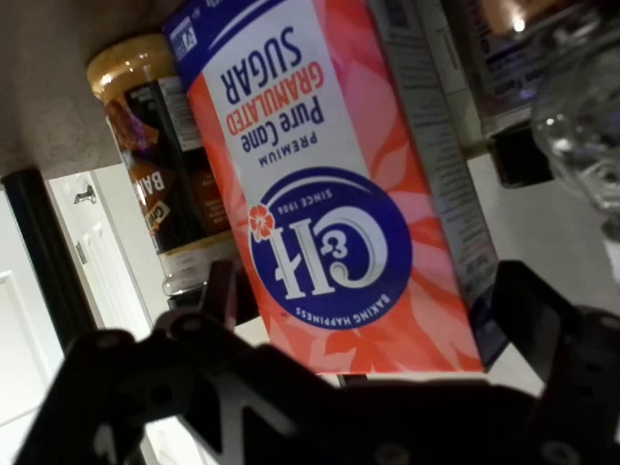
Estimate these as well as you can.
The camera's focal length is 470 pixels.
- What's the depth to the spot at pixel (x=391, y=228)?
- Approx. 0.157 m.
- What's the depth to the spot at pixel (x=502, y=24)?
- Approx. 0.106 m.
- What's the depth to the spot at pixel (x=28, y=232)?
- Approx. 0.342 m.
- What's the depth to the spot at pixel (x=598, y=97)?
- Approx. 0.095 m.
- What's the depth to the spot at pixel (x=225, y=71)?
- Approx. 0.182 m.
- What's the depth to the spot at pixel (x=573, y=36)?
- Approx. 0.098 m.
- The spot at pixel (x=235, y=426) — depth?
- Approx. 0.097 m.
